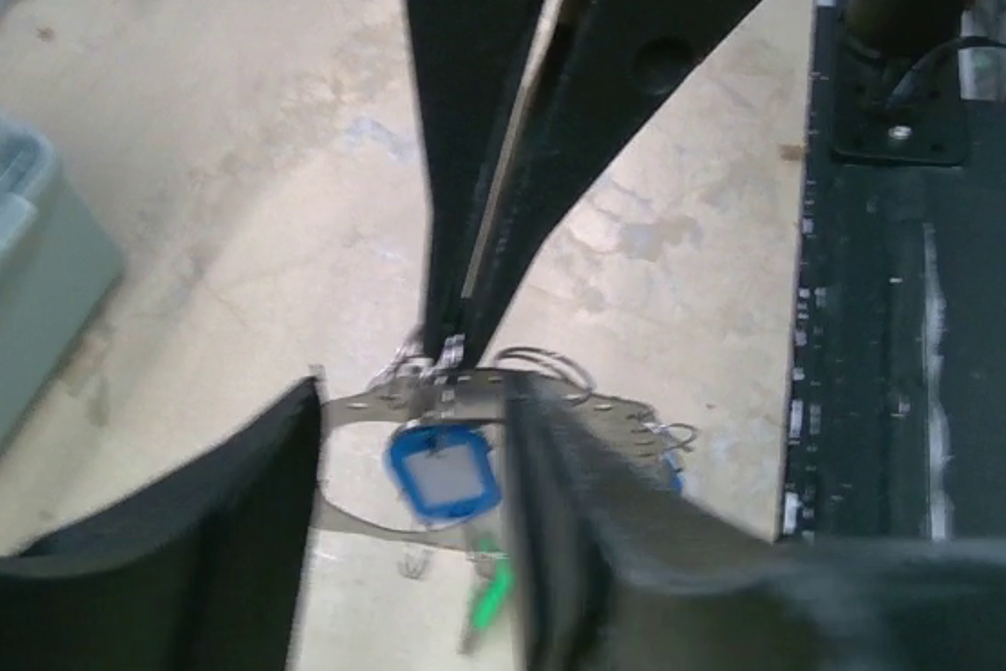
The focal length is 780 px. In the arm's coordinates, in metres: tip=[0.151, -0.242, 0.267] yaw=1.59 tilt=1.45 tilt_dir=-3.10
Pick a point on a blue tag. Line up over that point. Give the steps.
Blue tag: at (446, 471)
Going straight down, the gripper lands at: (443, 420)
Error right in the image ≈ -0.002 m
Error up in the image ≈ -0.007 m
Image right, in the arm's axes = (cos(yaw), sin(yaw)) = (cos(1.59), sin(1.59)) = (-0.019, 1.000)
Image up, in the arm's axes = (-sin(yaw), cos(yaw)) = (-1.000, -0.019)
Move = error right * image right + error up * image up = -0.002 * (-0.019, 1.000) + (-0.007) * (-1.000, -0.019) = (0.007, -0.002) m
Goal = tip + move = (0.151, -0.242) + (0.007, -0.002) = (0.158, -0.244) m
Length of the move = sqrt(0.007^2 + (-0.002)^2) = 0.007 m
Lined up before the move (within 0.02 m)? 0.007 < 0.02, so yes
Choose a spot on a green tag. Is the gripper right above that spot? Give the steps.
Green tag: at (487, 604)
Going straight down, the gripper lands at: (443, 420)
Error right in the image ≈ -0.033 m, after correcting for the viewing angle (in raw pixels, the point is right of the landing spot)
Error up in the image ≈ 0.008 m, after correcting for the viewing angle (in raw pixels, the point is below the landing spot)
Image right, in the arm's axes = (cos(yaw), sin(yaw)) = (cos(1.59), sin(1.59)) = (-0.019, 1.000)
Image up, in the arm's axes = (-sin(yaw), cos(yaw)) = (-1.000, -0.019)
Move = error right * image right + error up * image up = -0.033 * (-0.019, 1.000) + 0.008 * (-1.000, -0.019) = (-0.007, -0.033) m
Goal = tip + move = (0.151, -0.242) + (-0.007, -0.033) = (0.144, -0.275) m
Length of the move = sqrt((-0.007)^2 + (-0.033)^2) = 0.034 m
Lined up (within 0.02 m)? 0.034 >= 0.02, so no
